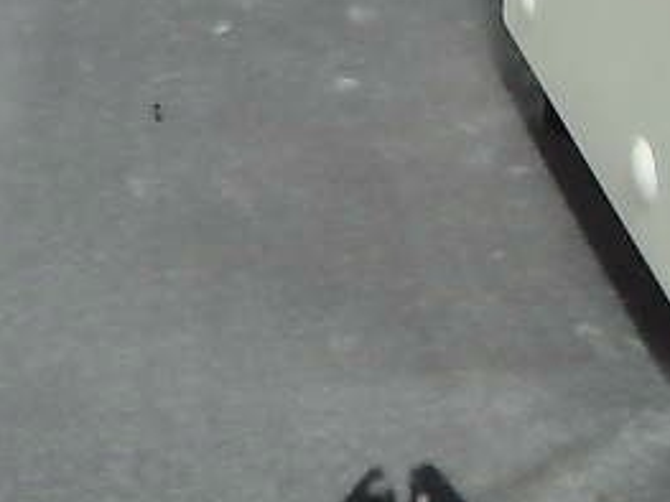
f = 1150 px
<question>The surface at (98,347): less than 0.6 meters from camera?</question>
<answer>yes</answer>
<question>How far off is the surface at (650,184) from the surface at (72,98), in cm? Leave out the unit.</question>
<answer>26.7</answer>
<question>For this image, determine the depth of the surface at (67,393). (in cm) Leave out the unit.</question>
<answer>32.3</answer>
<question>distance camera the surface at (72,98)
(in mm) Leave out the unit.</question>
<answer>478</answer>
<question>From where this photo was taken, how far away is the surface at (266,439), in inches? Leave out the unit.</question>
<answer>11.9</answer>
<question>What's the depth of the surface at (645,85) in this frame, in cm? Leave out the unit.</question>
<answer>29.0</answer>
